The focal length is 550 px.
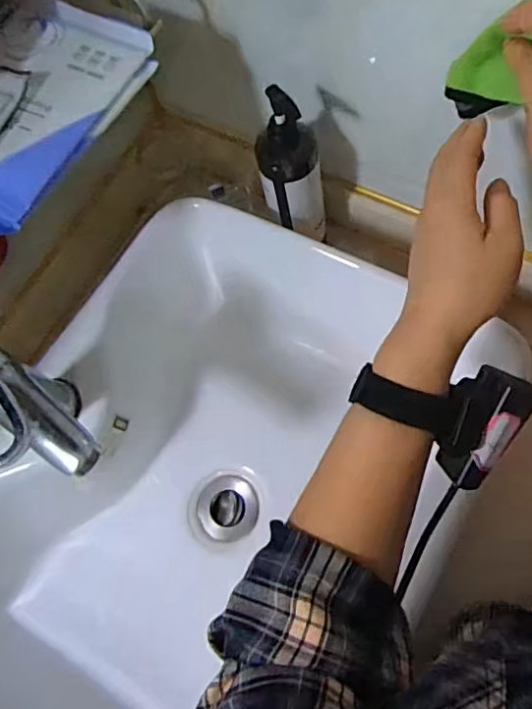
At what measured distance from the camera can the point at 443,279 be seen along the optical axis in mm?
303

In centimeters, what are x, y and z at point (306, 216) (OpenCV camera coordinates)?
(4.1, -13.9, 55.1)

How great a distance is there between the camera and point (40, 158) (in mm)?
396

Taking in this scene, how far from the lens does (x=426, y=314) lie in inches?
12.05

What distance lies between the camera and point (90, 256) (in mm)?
649

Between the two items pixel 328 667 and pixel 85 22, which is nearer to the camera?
pixel 328 667

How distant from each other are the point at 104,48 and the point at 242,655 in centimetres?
42.7

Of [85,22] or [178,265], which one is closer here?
[85,22]

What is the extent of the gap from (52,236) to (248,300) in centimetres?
22.7

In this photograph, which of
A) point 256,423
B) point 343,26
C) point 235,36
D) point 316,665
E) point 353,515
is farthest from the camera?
point 256,423

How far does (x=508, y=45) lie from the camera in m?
0.343

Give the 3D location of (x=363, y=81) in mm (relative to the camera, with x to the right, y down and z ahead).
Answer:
(83, -234, 468)

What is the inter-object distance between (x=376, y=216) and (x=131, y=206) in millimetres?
295

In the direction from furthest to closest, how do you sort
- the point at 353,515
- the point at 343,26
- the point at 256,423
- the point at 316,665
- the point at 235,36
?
the point at 256,423 > the point at 235,36 > the point at 343,26 > the point at 353,515 > the point at 316,665

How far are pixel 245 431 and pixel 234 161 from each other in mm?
308

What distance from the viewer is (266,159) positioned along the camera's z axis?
0.495m

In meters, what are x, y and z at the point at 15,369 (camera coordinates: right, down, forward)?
(-0.165, 0.010, 0.361)

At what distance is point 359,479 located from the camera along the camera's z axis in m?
0.298

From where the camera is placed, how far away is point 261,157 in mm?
495

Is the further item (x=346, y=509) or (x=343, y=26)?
(x=343, y=26)

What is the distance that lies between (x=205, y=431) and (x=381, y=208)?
303mm

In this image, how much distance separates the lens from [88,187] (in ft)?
2.036

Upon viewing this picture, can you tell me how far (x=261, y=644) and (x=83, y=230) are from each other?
50.4 cm
